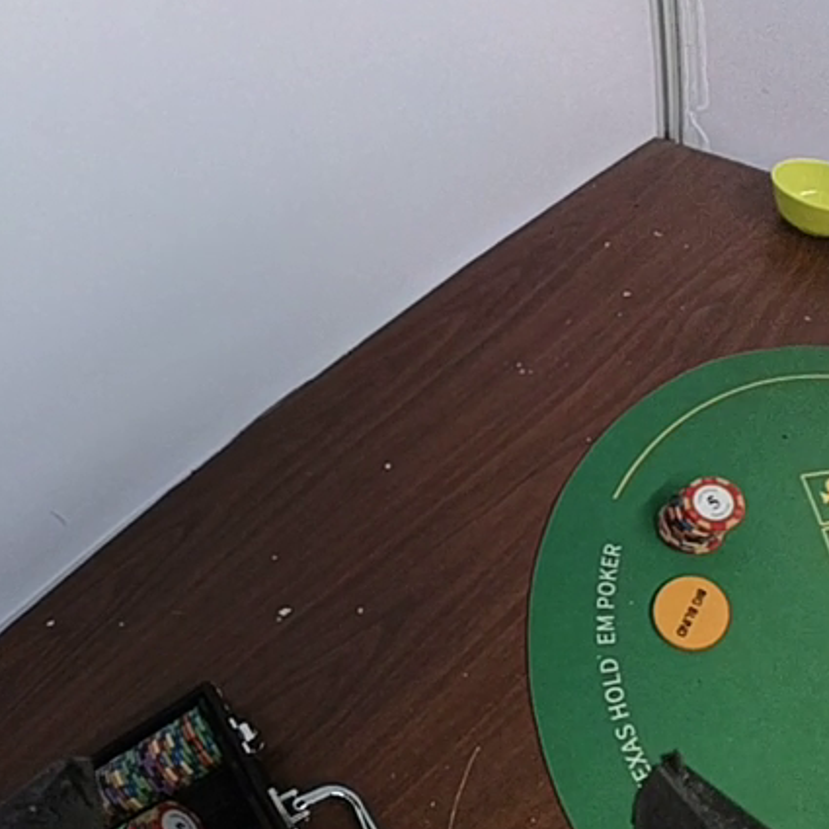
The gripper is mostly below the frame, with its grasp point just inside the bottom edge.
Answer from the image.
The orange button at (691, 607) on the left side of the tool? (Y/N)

N

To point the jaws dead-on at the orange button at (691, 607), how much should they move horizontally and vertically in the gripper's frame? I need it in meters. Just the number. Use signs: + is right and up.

[0.198, -0.144]

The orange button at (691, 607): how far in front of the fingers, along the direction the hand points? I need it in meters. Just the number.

0.235

